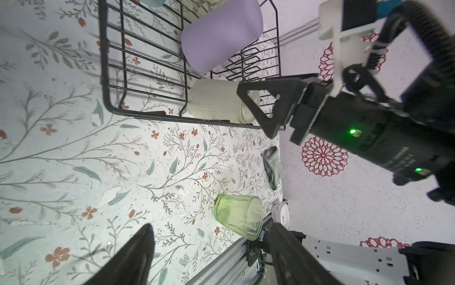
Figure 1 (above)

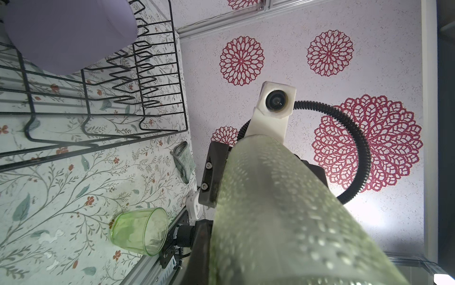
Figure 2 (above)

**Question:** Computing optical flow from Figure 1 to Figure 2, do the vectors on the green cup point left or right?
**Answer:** Left

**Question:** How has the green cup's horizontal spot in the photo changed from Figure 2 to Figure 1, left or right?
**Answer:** Right

